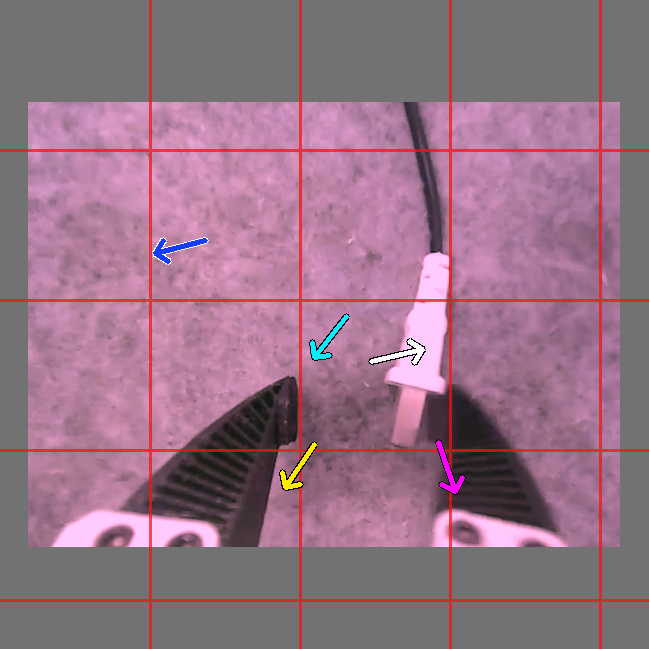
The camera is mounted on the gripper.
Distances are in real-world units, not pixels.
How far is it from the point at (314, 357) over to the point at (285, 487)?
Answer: 4.0 cm
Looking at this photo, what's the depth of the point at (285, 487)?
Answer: 12.6 cm
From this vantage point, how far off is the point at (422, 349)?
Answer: 10.7 cm
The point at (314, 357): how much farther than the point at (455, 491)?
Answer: 3.9 cm
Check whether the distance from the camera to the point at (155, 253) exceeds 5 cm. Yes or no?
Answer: Yes
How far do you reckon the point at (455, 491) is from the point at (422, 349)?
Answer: 3.5 cm
